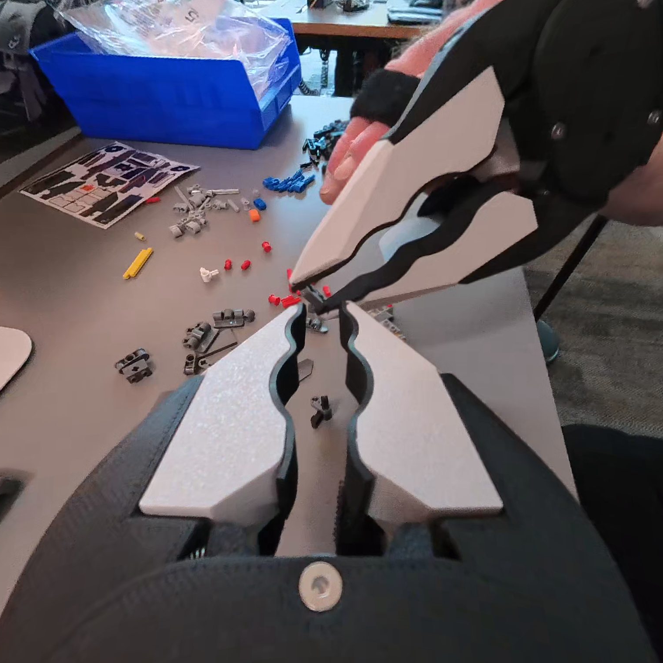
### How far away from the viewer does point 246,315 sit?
Estimated at 28.5 centimetres.

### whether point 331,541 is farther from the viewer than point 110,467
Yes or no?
Yes

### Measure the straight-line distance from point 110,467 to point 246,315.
About 22.2 centimetres, straight-line.

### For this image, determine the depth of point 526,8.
Approximately 12.0 centimetres.

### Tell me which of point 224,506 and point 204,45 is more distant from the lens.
That would be point 204,45.

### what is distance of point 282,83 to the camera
Roughly 51.8 centimetres.

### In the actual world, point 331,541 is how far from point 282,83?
57.9 centimetres

